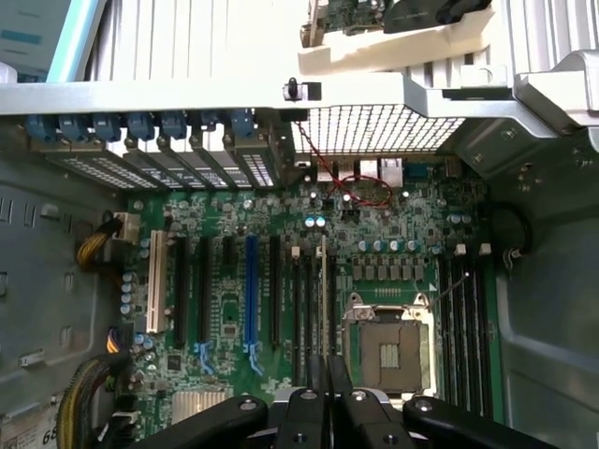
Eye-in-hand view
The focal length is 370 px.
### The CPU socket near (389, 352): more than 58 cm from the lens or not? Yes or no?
No

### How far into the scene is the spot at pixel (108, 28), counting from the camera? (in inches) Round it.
That's 15 in.

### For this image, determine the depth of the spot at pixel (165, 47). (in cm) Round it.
Approximately 37 cm.

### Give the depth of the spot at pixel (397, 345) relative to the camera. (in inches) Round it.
Roughly 12 in.

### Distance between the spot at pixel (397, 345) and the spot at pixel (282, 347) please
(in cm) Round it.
Close to 10 cm.

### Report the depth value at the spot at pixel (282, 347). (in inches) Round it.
About 12 in from the camera.

